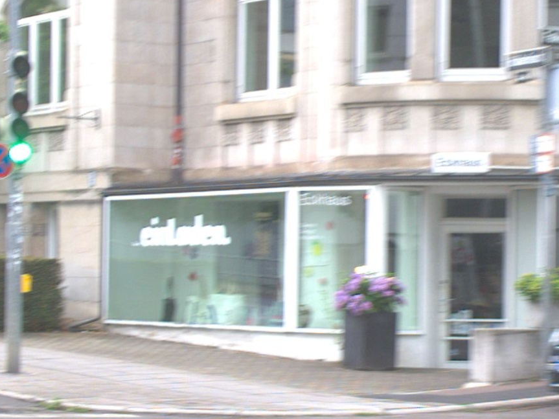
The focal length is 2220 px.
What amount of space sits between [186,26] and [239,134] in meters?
2.07

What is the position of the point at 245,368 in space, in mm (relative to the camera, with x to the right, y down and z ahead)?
(-423, 1959, 27586)

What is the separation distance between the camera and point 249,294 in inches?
1246

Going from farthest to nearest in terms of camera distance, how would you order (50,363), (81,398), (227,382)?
(50,363)
(227,382)
(81,398)

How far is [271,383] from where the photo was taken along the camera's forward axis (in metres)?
25.4

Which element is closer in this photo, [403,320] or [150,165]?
[403,320]

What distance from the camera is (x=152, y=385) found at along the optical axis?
2454cm

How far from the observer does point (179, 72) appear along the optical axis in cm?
3305

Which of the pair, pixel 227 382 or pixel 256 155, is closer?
pixel 227 382

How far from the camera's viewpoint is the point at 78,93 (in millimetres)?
34624

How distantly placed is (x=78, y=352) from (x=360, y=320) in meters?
4.71

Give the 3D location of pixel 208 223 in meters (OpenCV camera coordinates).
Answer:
(-1.05, 0.20, 32.64)

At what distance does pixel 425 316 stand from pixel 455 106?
8.71 feet

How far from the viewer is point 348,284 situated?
28683 mm

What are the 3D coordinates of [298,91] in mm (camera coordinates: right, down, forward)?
(270, -1659, 31457)

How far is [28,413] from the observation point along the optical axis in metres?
21.9

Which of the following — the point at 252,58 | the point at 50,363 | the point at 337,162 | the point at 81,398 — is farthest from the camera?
the point at 252,58

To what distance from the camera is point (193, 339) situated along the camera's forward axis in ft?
101

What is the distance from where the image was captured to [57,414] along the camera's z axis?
22.0 meters

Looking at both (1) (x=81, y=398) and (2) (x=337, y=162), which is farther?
(2) (x=337, y=162)

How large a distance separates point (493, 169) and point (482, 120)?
100 cm

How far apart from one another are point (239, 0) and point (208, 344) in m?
5.23

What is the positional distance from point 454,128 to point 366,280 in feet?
7.44
